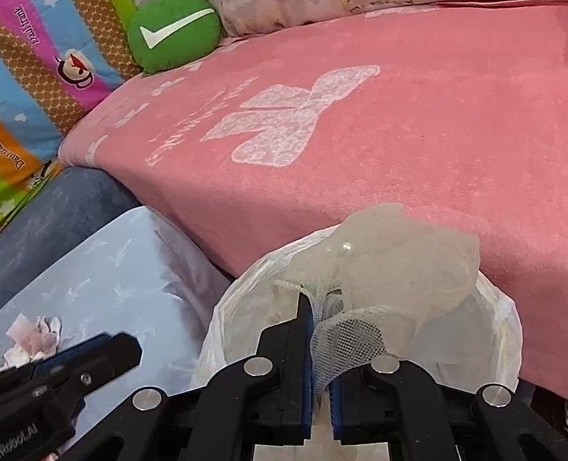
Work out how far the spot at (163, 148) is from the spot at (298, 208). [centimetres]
33 centimetres
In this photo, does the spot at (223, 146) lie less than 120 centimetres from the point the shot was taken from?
yes
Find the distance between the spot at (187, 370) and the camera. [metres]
0.30 metres
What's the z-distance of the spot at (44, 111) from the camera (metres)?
0.91 metres
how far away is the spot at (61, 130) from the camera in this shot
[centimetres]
100 centimetres
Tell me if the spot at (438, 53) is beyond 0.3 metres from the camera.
yes
